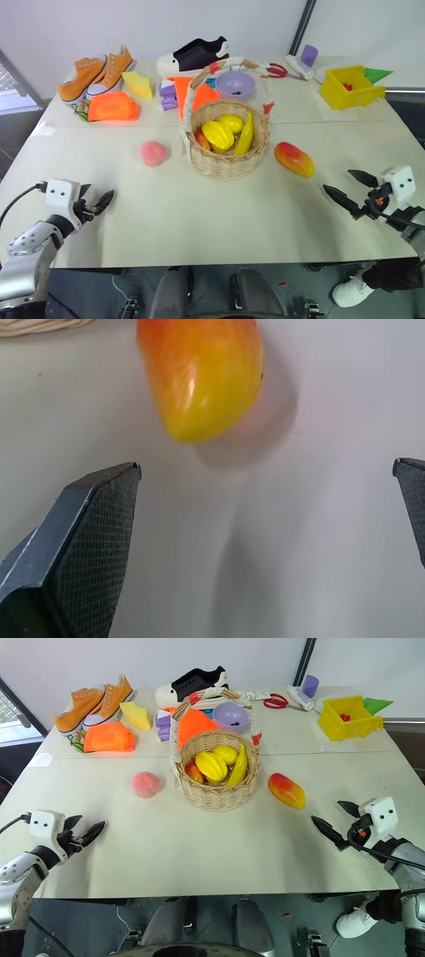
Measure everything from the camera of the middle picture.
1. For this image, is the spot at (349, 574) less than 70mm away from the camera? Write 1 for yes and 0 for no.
0
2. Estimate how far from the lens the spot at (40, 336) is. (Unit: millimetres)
Around 218mm.
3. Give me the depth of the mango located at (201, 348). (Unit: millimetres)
Around 144mm.
